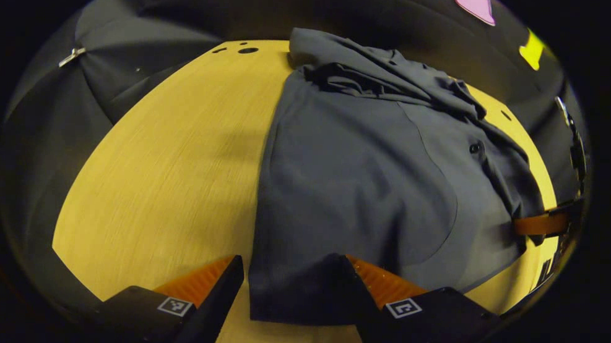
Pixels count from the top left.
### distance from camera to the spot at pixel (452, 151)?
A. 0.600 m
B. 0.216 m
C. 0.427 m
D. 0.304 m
B.

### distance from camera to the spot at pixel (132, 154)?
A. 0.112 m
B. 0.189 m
B.

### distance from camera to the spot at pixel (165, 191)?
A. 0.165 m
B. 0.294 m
A.

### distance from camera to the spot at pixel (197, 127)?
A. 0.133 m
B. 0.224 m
B.

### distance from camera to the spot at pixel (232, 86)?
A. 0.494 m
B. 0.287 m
B.

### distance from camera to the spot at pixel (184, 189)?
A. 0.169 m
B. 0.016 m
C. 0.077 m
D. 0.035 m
A.

